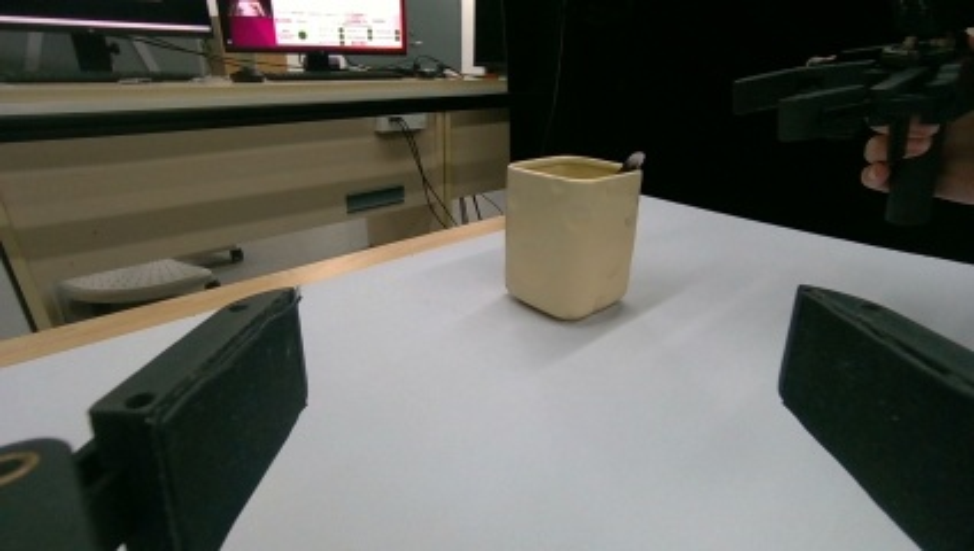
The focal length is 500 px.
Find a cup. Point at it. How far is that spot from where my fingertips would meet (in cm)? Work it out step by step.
Where the fingertips would meet: pixel (530, 308), depth ≈ 11.4 cm
Cup: pixel (573, 237), depth ≈ 34.4 cm
Ahead = object depth - fingertip depth = 34.4 - 11.4 = 23.0 cm
Right of the fingertips ≈ 4.9 cm
Down from the fingertips ≈ -3.3 cm
Total distance = √(ahead² + right² + down²) = √(23.0² + 4.9² + (-3.3)²) = 23.7 cm
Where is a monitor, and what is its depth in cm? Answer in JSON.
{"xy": [313, 26], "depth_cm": 163.1}
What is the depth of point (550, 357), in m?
0.336
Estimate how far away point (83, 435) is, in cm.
26.0
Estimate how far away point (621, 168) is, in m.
0.381
